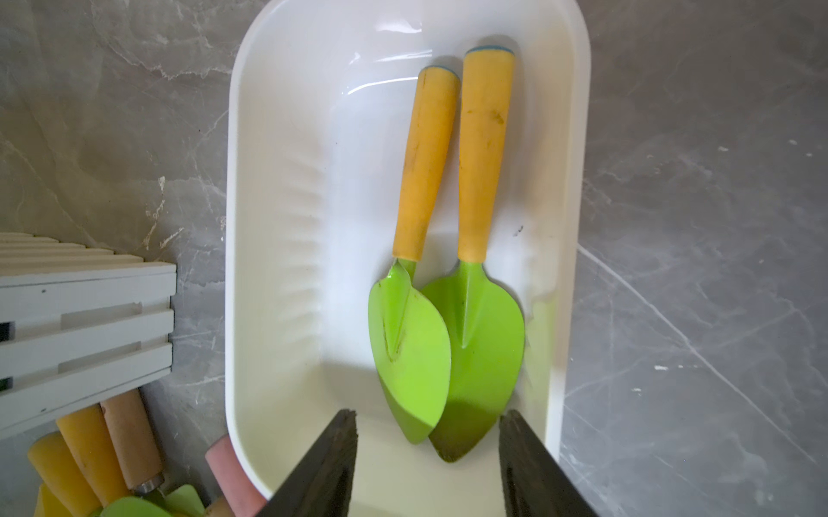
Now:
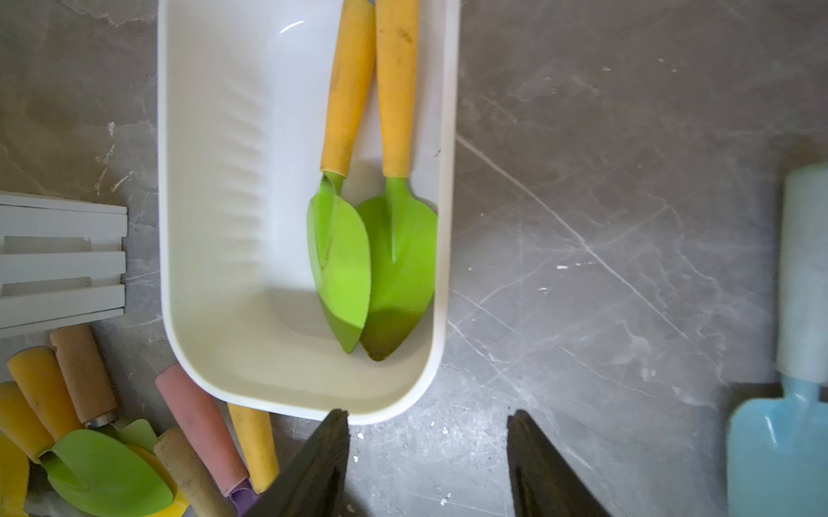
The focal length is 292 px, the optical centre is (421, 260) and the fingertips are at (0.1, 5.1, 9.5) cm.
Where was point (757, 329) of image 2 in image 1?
out of view
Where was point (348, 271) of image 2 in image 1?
[422, 369]
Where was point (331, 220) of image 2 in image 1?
[405, 313]
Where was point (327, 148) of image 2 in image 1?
[401, 233]
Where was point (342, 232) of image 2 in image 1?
[418, 329]
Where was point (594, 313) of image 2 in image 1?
[698, 423]
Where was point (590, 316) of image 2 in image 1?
[693, 425]
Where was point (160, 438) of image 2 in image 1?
[207, 511]
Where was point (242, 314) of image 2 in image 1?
[298, 393]
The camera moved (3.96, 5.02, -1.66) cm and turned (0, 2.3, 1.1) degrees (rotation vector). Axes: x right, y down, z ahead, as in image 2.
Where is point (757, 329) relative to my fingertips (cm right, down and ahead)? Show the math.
In image 1: out of view, so can't triangulate
Estimated depth ≈ 16.7 cm
Right of the camera ≈ 19.3 cm
Down from the camera ≈ 3.7 cm
Offset = (right, down, depth) - fingertips = (19.3, 3.7, 16.7) - (0.1, 5.1, 9.5) = (19.2, -1.4, 7.2) cm
Would closing now pinch that exact spot? no
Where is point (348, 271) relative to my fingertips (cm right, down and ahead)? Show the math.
In image 1: (422, 369)
Lens distortion: small
With the camera's turn undone = (422, 369) rotated by (0, -2.3, -1.1) degrees = (412, 369)
Parallax in y = 369 - 271 = 98 px
Pixels from centre = 369 - 260 = 109 px
Depth = (focal length * move down - pixels from centre * move ahead) / parallax = (292 * 5.02 - 109 * (-1.66)) / 98 = (1465.84 - (-180.94)) / 98 = 1646.78 / 98 = 16.8 cm
Right of the camera = (x - centre x) * depth / focal length = (348 - 421) * 16.8 / 292 = -4.2 cm
Down from the camera = (y - centre y) * depth / focal length = (271 - 260) * 16.8 / 292 = 0.6 cm
Offset = (right, down, depth) - fingertips = (-4.2, 0.6, 16.8) - (0.1, 5.1, 9.5) = (-4.3, -4.5, 7.3) cm
Would closing now pinch that exact spot? no
